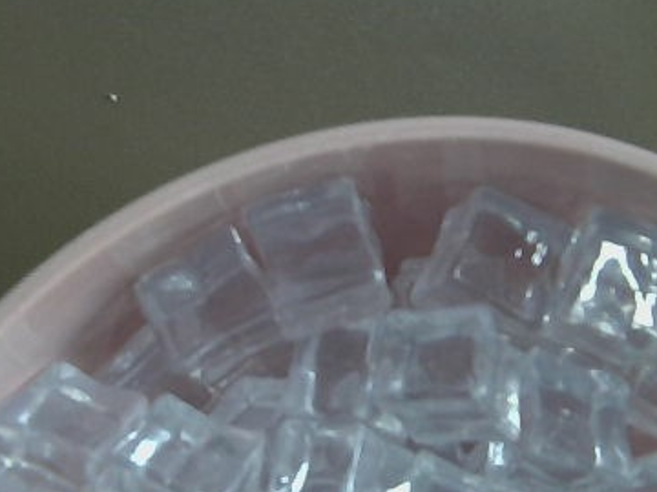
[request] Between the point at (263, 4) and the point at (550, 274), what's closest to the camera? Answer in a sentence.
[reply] Comparing how far the point at (263, 4) and the point at (550, 274) are from the camera, the nearer is the point at (550, 274).
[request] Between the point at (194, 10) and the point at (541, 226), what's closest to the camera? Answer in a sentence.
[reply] Comparing how far the point at (194, 10) and the point at (541, 226) are from the camera, the nearer is the point at (541, 226).
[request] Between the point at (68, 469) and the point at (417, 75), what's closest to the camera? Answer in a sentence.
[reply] Comparing how far the point at (68, 469) and the point at (417, 75) are from the camera, the nearer is the point at (68, 469).
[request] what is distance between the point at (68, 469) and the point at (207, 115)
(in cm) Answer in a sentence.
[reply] A string stretched from the point at (68, 469) to the point at (207, 115) would measure 10.1 centimeters.
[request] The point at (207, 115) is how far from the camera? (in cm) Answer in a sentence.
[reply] The point at (207, 115) has a depth from the camera of 22.3 centimeters.
